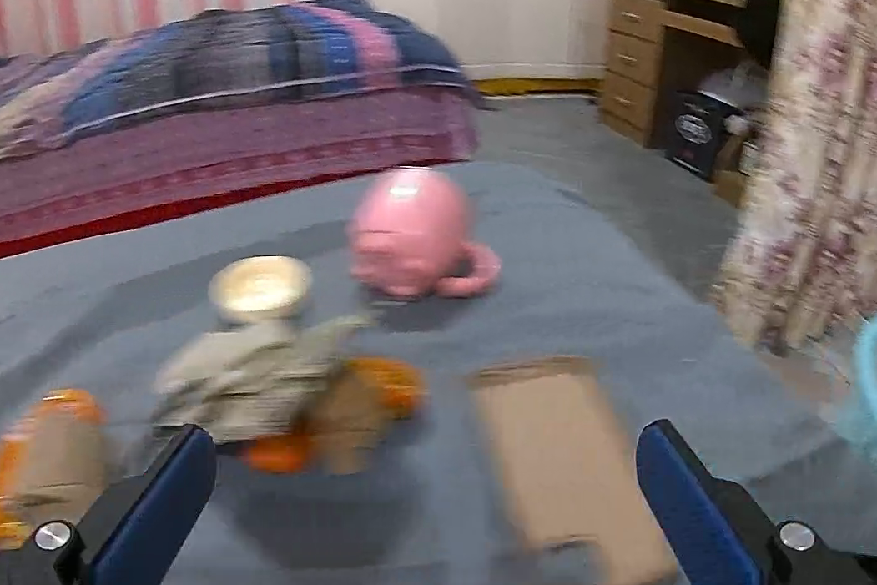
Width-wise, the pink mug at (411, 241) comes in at 83 millimeters.
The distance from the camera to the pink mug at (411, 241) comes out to 332 millimeters.
